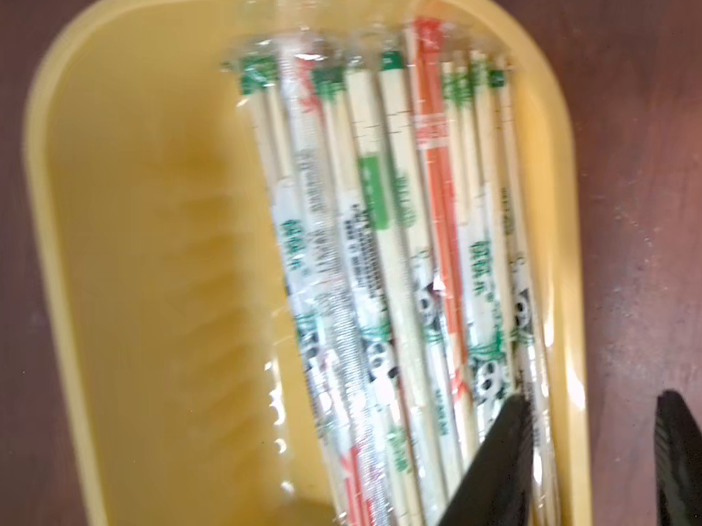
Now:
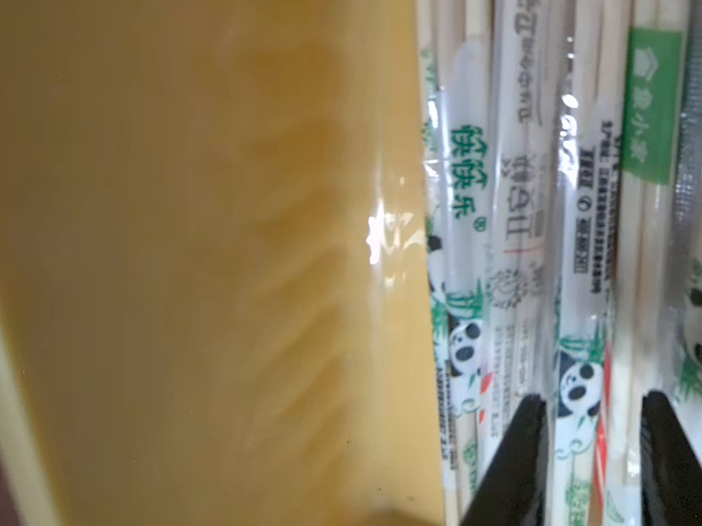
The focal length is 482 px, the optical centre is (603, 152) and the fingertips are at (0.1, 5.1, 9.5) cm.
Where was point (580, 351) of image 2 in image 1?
[373, 335]
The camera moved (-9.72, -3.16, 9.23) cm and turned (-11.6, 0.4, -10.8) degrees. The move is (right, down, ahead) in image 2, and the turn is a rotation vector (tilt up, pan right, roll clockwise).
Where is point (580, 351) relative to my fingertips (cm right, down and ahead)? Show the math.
Match in image 1: (373, 335)
Lens distortion: small
Without the rotation = (373, 335) rotated by (11.6, -0.4, 10.8) degrees = (359, 187)
Parallax in x = 359 − 580 = -221 px
Pixels from centre = 359 − 603 = -244 px
Depth = (focal length × move right − pixels from centre × move ahead) ÷ parallax = (482 × (-9.72) − (-244) × 9.23) ÷ (-221) = (-4685.04 − (-2252.12)) ÷ (-221) = -2432.92 ÷ (-221) = 11.0 cm
Right of the camera ≈ -0.5 cm
Down from the camera ≈ 4.2 cm
Offset = (right, down, depth) − fingertips = (-0.5, 4.2, 11.0) − (0.1, 5.1, 9.5) = (-0.6, -0.9, 1.5) cm
Between the fingers? no
